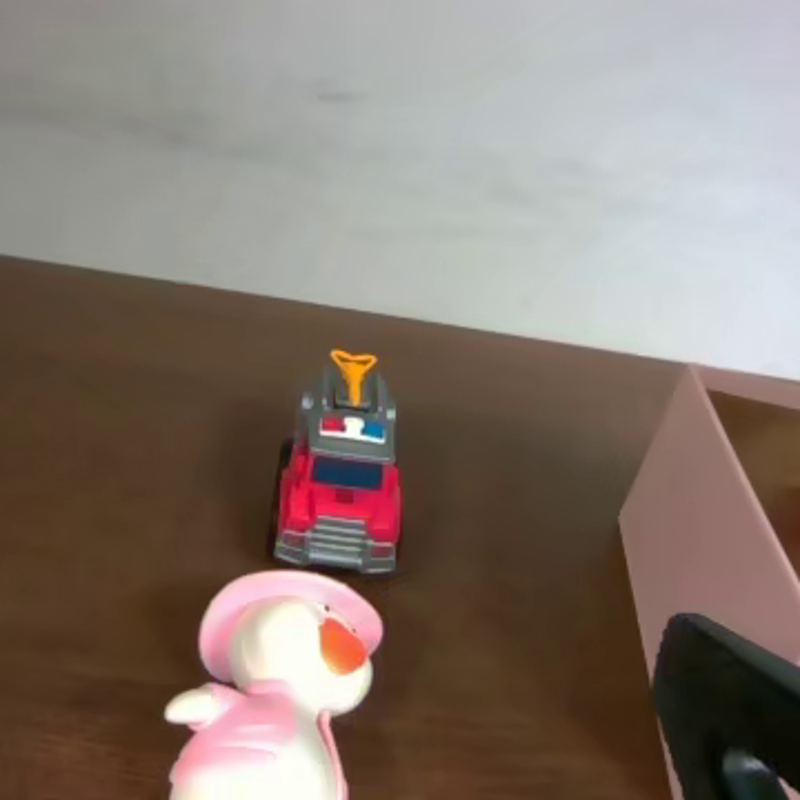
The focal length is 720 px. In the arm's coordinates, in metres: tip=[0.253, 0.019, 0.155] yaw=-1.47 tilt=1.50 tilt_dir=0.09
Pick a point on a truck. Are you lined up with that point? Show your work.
Truck: at (341, 485)
Going straight down, the gripper lands: below the picture
Offset right in the picture ~ 0.027 m
Offset up in the picture ~ 0.195 m
Picture right, in the arm's axes = (cos(yaw), sin(yaw)) = (cos(-1.47), sin(-1.47)) = (0.101, -0.995)
Picture up, in the arm's axes = (-sin(yaw), cos(yaw)) = (0.995, 0.101)
Move = offset right * picture right + offset up * picture up = 0.027 * (0.101, -0.995) + 0.195 * (0.995, 0.101) = (0.197, -0.007) m
Target = tip + move = (0.253, 0.019) + (0.197, -0.007) = (0.450, 0.012) m
Length of the move = sqrt(0.197**2 + (-0.007)**2) = 0.197 m
Lined up (within 0.02 m)? 0.197 >= 0.02, so no
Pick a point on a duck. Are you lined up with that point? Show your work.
Duck: at (274, 687)
Going straight down, the gripper lands: below the picture
Offset right in the picture ~ 0.003 m
Offset up in the picture ~ 0.088 m
Picture right, in the arm's axes = (cos(yaw), sin(yaw)) = (cos(-1.47), sin(-1.47)) = (0.101, -0.995)
Picture up, in the arm's axes = (-sin(yaw), cos(yaw)) = (0.995, 0.101)
Move = offset right * picture right + offset up * picture up = 0.003 * (0.101, -0.995) + 0.088 * (0.995, 0.101) = (0.088, 0.006) m
Target = tip + move = (0.253, 0.019) + (0.088, 0.006) = (0.341, 0.025) m
Length of the move = sqrt(0.088**2 + 0.006**2) = 0.088 m
Lined up (within 0.02 m)? 0.088 >= 0.02, so no
